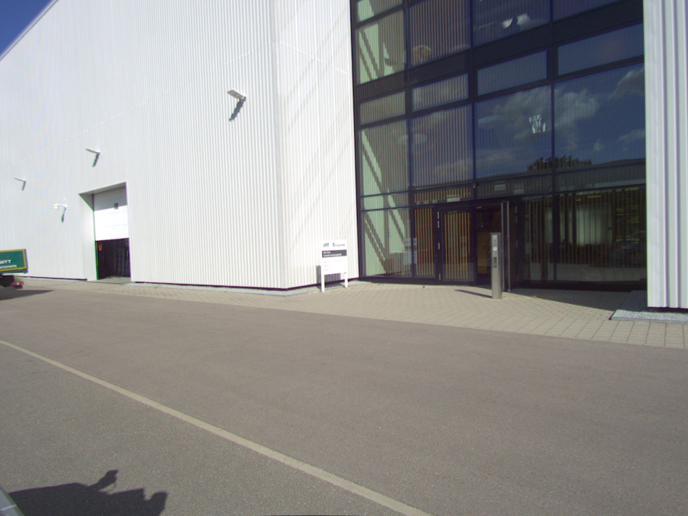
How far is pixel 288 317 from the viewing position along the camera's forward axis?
29.4 ft

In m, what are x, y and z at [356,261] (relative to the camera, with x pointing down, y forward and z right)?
(0.13, 15.50, 0.44)

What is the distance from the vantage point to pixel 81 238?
20960 millimetres

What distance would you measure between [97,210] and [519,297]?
65.7ft

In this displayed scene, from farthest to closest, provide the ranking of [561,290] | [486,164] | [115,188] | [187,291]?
[115,188] > [187,291] > [486,164] > [561,290]

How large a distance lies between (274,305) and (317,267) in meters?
3.46

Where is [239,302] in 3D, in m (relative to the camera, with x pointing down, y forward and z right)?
(1.16, 11.40, -2.83)

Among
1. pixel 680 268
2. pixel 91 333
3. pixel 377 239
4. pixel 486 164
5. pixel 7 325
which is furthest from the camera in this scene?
pixel 377 239

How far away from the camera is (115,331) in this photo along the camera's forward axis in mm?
8193

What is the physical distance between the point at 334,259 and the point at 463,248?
3896 millimetres

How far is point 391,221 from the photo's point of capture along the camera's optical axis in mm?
17550

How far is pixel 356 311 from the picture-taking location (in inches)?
369

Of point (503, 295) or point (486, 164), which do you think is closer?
point (503, 295)

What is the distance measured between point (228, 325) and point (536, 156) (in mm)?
9103

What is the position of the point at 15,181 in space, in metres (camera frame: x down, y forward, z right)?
(-4.88, 26.61, -21.52)

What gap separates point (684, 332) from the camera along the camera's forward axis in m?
6.34

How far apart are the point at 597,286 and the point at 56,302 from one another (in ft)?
52.7

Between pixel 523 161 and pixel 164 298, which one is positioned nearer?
pixel 523 161

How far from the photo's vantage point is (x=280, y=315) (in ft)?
30.3

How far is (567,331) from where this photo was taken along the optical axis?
6.69 metres

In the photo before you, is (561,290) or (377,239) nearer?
(561,290)

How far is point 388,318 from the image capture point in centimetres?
834

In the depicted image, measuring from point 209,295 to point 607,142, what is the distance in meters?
11.6
